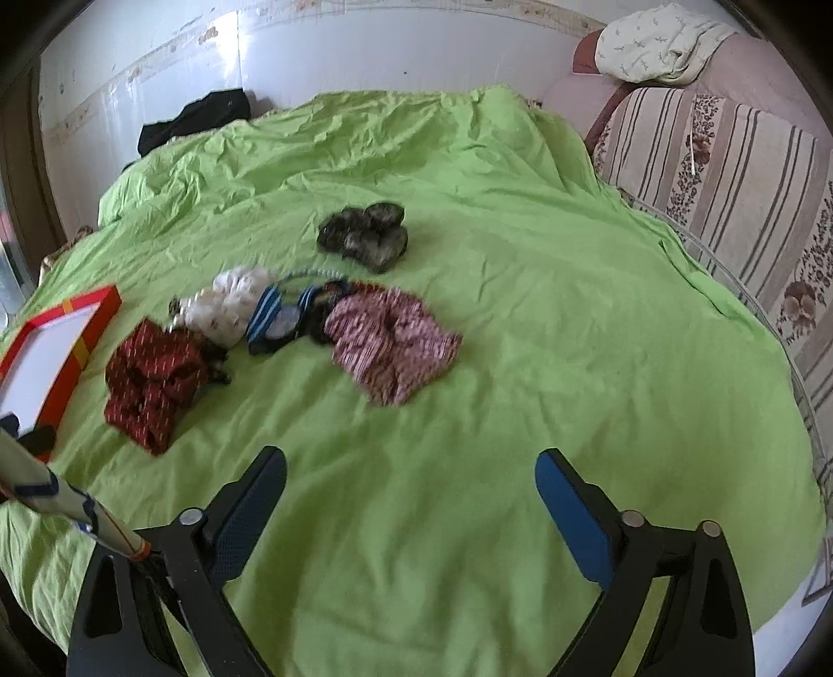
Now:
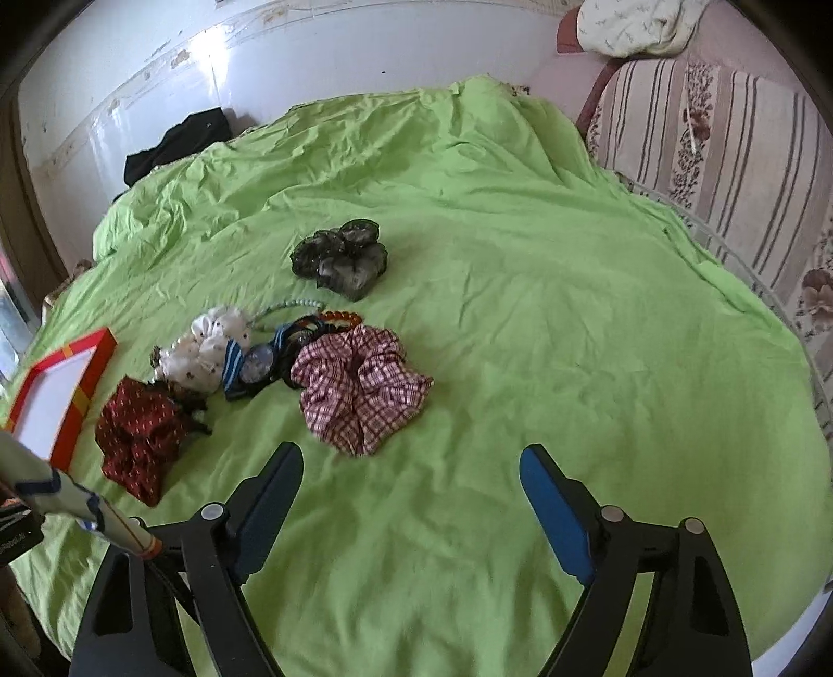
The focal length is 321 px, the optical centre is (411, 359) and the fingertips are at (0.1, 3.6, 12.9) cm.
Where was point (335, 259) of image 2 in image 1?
[363, 233]
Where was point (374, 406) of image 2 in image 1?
[409, 357]
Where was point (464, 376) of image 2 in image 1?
[486, 342]
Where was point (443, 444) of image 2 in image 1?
[470, 398]
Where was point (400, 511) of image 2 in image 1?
[433, 454]
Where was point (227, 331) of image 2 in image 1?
[254, 287]
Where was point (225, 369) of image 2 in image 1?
[253, 320]
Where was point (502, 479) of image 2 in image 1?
[525, 430]
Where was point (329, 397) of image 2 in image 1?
[370, 343]
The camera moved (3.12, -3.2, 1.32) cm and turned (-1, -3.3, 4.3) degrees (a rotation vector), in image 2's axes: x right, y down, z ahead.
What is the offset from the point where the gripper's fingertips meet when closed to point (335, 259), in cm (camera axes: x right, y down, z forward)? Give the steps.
Same point in image 1: (363, 233)
Lens distortion: small
With the camera's turn undone = (363, 233) rotated by (1, 3.3, -4.3) degrees = (372, 231)
Parallax in x = 372 - 335 = 37 px
Pixels from centre = 372 - 411 = -39 px
Depth = (focal length * move right - pixels from centre * move ahead) / parallax = (321 * 3.12 - (-39) * 1.32) / 37 = (1001.52 - (-51.48)) / 37 = 1053 / 37 = 28.5 cm
Right of the camera ≈ -7.1 cm
Down from the camera ≈ -9.4 cm
Offset = (right, down, depth) - fingertips = (-7.1, -9.4, 28.5) - (0.1, 3.6, 12.9) = (-7.2, -13.0, 15.6) cm
If I closed now, would that point be between the fingertips? no
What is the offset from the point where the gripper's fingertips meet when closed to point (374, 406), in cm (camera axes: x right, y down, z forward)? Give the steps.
Same point in image 1: (409, 357)
Lens distortion: small
With the camera's turn undone = (409, 357) rotated by (1, 3.3, -4.3) degrees = (427, 351)
Parallax in y = 351 - 406 = -55 px
Pixels from centre = 351 - 359 = -8 px
Depth = (focal length * move down - pixels from centre * move ahead) / parallax = (321 * (-3.2) - (-8) * 1.32) / (-55) = (-1027.2 - (-10.56)) / (-55) = -1016.64 / (-55) = 18.5 cm
Right of the camera = (x - centre x) * depth / focal length = (374 - 411) * 18.5 / 321 = -2.1 cm
Down from the camera = (y - centre y) * depth / focal length = (406 - 359) * 18.5 / 321 = 2.7 cm
Offset = (right, down, depth) - fingertips = (-2.1, 2.7, 18.5) - (0.1, 3.6, 12.9) = (-2.2, -0.9, 5.6) cm
If I closed now, would that point be between the fingertips? no
